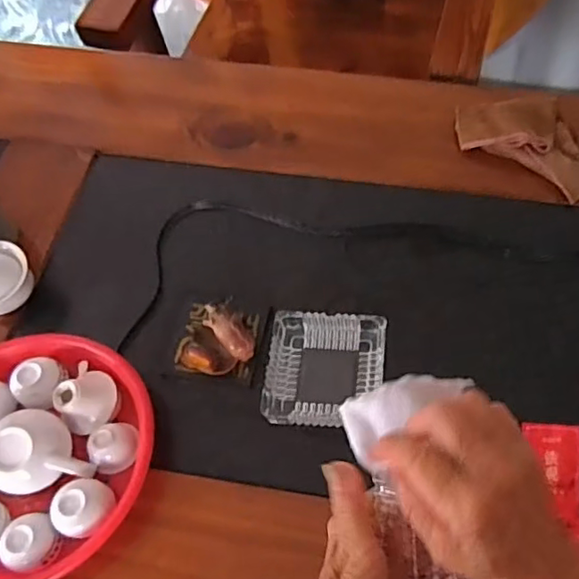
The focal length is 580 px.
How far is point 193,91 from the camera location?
0.88 metres

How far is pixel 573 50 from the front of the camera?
158.5 cm

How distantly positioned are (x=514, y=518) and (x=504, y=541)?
0.039ft

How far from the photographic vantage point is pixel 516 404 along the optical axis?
59.7 centimetres

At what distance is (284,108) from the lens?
828 mm

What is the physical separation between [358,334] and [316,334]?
0.151 ft

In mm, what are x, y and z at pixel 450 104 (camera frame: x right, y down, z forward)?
(222, -244, 777)

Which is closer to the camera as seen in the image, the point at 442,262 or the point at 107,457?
the point at 107,457

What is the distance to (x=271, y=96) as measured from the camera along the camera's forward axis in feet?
2.79

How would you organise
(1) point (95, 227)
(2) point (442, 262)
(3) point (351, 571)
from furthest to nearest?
(1) point (95, 227), (2) point (442, 262), (3) point (351, 571)

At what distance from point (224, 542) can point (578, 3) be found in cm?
161.6

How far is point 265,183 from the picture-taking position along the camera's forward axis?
30.21 inches

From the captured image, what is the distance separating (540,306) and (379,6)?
1042mm

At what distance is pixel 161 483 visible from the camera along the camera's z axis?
0.60m

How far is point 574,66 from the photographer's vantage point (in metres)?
1.60

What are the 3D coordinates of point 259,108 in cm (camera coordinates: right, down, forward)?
(-3.3, -24.4, 83.6)

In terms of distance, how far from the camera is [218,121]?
83.1 centimetres

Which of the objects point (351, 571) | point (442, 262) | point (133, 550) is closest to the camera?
point (351, 571)

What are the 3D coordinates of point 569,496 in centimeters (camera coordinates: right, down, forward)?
(26.6, 19.6, 50.0)

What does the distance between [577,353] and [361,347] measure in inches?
9.23

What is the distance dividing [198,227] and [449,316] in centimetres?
32.9

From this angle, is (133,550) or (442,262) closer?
(133,550)
